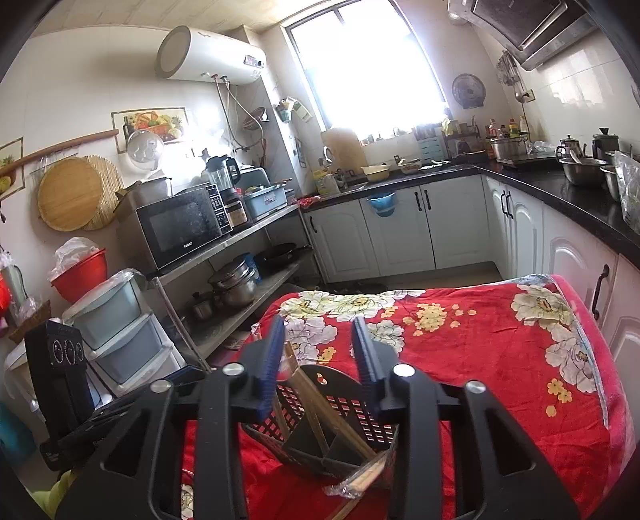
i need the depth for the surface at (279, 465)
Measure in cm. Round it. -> 26
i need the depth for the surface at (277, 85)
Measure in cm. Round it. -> 185
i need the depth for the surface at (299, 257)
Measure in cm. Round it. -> 167
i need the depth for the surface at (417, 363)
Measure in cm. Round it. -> 36
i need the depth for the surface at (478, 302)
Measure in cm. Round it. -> 42
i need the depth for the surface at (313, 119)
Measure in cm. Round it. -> 196
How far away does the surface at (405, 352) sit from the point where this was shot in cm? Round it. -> 39
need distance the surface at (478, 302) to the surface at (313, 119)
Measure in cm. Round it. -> 211
